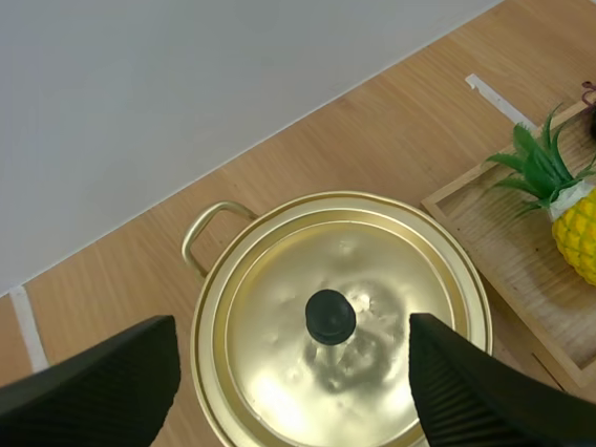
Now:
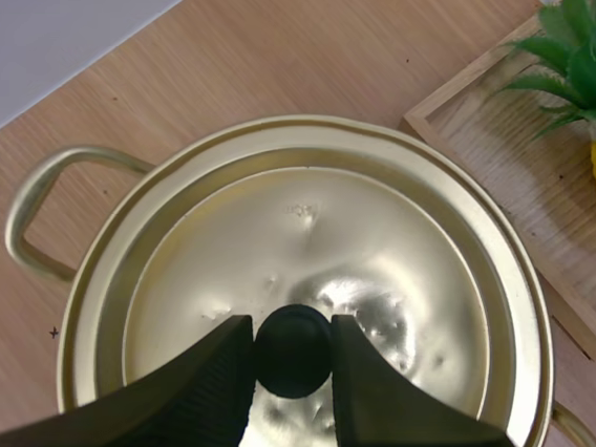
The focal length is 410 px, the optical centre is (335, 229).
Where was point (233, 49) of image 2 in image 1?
[313, 158]
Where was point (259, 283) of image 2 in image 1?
[314, 285]
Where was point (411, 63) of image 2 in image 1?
[432, 170]
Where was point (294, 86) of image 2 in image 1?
[350, 182]
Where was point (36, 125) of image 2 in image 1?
[185, 198]
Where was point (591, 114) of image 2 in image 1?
[543, 203]
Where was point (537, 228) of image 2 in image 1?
[518, 284]
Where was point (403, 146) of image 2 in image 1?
[407, 211]
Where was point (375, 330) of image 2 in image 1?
[381, 317]
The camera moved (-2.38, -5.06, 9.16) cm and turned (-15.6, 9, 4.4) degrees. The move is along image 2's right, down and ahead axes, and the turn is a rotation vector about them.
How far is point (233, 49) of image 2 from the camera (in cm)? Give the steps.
In image 1: (313, 158)
Lens distortion: small
Without the rotation = (313, 158) rotated by (15.6, -9, -4.4) degrees = (231, 36)
Parallax in y = 36 - 49 = -13 px
Pixels from centre = 36 - 229 = -193 px
Depth = (focal length · move down - pixels from centre · move ahead) / parallax = (410 · (-5.06) - (-193) · 9.16) / (-13) = (-2074.6 - (-1767.88)) / (-13) = -306.72 / (-13) = 23.6 cm
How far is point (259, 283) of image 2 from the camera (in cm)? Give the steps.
In image 1: (314, 285)
Lens distortion: small
Without the rotation = (314, 285) rotated by (15.6, -9, -4.4) degrees = (248, 177)
Parallax in y = 177 - 283 = -106 px
Pixels from centre = 177 - 229 = -52 px
Depth = (focal length · move down - pixels from centre · move ahead) / parallax = (410 · (-5.06) - (-52) · 9.16) / (-106) = (-2074.6 - (-476.32)) / (-106) = -1598.28 / (-106) = 15.1 cm
